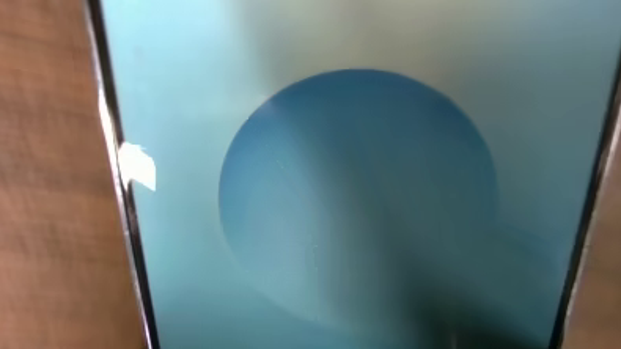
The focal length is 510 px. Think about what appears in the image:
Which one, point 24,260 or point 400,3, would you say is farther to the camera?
point 24,260

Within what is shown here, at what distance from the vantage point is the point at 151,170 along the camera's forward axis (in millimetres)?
68

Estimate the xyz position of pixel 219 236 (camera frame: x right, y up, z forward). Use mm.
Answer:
(-12, -8, 70)

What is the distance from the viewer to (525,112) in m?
0.06

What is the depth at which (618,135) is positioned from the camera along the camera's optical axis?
9.0 centimetres

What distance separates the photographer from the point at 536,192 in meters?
0.07

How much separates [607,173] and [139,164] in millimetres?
82

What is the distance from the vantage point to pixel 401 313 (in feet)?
0.24

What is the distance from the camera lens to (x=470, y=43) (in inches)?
2.40

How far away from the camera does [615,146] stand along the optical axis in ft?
0.30

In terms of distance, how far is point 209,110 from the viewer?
0.07 metres

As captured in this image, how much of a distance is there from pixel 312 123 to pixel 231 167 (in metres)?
0.01

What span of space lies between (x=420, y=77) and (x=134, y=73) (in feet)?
0.11

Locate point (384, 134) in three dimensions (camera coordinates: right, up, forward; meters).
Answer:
(0.009, 0.005, 0.065)

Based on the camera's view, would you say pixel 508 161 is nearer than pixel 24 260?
Yes

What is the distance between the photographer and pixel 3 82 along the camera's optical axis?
3.00 inches

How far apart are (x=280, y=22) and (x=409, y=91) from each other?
0.057ft

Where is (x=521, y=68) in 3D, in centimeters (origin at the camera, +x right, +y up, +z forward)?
(2.6, 1.3, 6.2)

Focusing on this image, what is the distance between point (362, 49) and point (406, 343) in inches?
1.70
